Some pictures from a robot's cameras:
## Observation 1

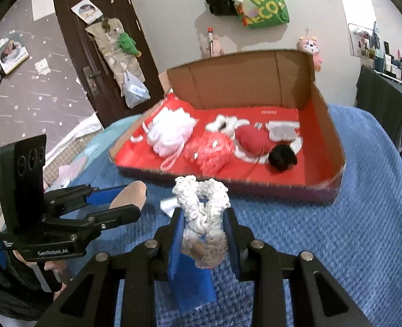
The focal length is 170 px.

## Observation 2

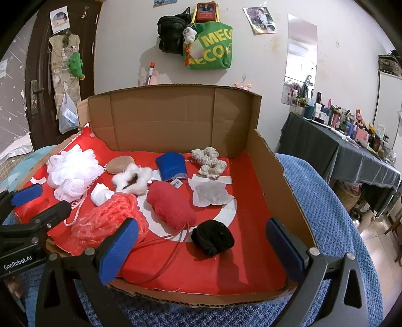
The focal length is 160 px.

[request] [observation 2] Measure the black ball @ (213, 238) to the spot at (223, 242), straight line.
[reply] The distance is about 0.9 centimetres.
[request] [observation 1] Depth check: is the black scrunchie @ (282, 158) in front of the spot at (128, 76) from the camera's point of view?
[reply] yes
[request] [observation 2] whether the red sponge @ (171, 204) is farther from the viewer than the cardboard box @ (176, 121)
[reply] no
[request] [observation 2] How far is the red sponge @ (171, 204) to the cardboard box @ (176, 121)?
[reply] About 17.4 centimetres, straight-line.
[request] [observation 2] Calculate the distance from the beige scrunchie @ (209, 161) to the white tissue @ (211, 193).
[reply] Looks like 6.6 centimetres.
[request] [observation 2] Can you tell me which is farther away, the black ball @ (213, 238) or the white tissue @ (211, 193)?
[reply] Looks like the white tissue.
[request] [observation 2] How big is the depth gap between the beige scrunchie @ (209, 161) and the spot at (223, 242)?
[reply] By about 13.2 centimetres.
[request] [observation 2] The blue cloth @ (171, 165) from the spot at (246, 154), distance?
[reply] approx 13.8 centimetres
